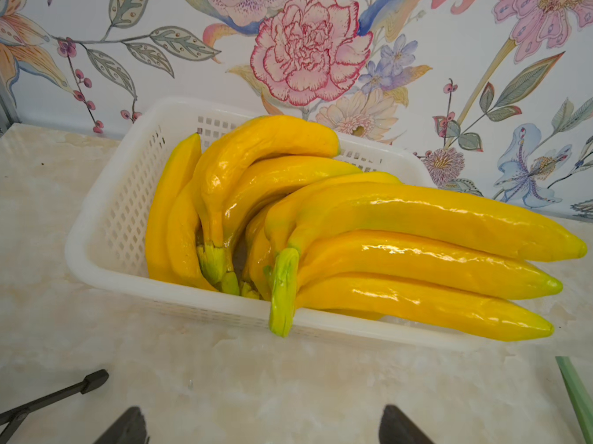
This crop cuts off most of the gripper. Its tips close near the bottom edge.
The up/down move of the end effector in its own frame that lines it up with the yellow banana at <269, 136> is 6cm up.
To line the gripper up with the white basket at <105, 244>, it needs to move 13cm left.
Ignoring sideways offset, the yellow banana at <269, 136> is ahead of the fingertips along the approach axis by 21cm.
